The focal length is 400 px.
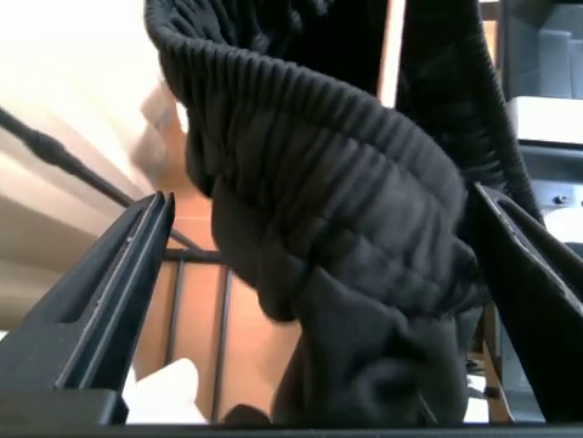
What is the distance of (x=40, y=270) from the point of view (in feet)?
2.91

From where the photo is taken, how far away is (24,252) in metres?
0.84

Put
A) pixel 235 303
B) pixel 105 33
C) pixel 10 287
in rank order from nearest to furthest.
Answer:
pixel 10 287, pixel 105 33, pixel 235 303

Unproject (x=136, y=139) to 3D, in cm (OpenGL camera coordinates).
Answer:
(-47.5, 24.4, -120.7)

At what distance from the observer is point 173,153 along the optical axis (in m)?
1.45

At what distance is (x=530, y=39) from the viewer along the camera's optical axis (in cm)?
41.7

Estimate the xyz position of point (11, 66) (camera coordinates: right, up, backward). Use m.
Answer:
(-0.538, 0.293, -0.750)

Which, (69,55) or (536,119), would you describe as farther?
(69,55)

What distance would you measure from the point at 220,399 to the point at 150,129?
34.76 inches

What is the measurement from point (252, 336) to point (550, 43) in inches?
43.06

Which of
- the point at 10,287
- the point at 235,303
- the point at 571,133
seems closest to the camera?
the point at 571,133

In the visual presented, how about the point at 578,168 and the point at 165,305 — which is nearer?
the point at 578,168

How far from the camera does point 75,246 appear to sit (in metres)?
1.00

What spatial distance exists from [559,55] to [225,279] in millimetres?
1101

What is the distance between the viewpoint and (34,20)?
78.0cm

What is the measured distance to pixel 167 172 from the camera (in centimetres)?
143.9

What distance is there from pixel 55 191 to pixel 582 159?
98.3 cm

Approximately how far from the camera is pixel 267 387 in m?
1.21

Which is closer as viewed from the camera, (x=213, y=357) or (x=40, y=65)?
(x=40, y=65)

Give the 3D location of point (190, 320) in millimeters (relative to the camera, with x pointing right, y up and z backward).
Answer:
(-335, -334, -1303)

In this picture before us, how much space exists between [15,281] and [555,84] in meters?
0.96

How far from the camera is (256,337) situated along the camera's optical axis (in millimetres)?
1261

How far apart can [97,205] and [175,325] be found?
1.563 ft
